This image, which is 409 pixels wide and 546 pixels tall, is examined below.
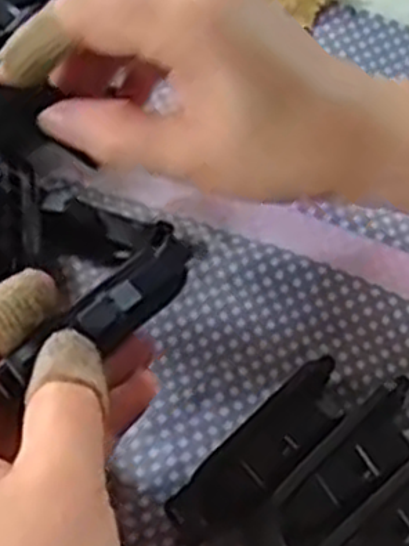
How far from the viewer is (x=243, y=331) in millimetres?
335

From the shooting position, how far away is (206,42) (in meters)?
0.28

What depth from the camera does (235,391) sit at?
324 mm

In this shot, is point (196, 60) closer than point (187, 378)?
Yes

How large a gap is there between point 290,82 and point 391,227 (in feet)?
0.28

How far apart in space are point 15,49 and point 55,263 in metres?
0.09

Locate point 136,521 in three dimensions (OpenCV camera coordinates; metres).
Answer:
(-0.022, 0.079, 0.303)

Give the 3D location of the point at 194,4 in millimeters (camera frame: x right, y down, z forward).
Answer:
(-3, -80, 279)

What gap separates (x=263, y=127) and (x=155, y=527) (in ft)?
0.43

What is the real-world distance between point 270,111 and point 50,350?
0.10 m

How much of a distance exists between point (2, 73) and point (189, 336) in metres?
0.11

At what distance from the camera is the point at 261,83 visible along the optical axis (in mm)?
287

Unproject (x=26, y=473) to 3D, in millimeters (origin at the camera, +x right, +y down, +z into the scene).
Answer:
(-42, 47, 224)

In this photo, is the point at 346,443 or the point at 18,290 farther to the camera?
the point at 346,443

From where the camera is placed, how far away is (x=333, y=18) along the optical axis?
1.328 feet

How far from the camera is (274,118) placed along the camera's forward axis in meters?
0.29

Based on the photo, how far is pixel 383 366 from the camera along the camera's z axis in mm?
326

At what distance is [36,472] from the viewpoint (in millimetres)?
224

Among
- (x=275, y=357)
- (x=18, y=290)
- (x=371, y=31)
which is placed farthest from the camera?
(x=371, y=31)

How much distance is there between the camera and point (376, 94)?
31.1 cm

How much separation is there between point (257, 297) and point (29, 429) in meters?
0.12

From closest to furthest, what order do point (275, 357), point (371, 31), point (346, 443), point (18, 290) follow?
1. point (18, 290)
2. point (346, 443)
3. point (275, 357)
4. point (371, 31)
